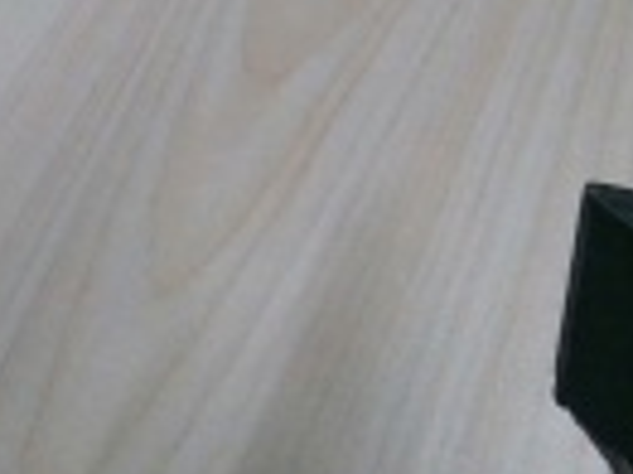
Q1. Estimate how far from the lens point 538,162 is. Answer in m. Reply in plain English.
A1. The distance from the camera to point 538,162 is 0.181 m.

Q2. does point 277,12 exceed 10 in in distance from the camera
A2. Nope.

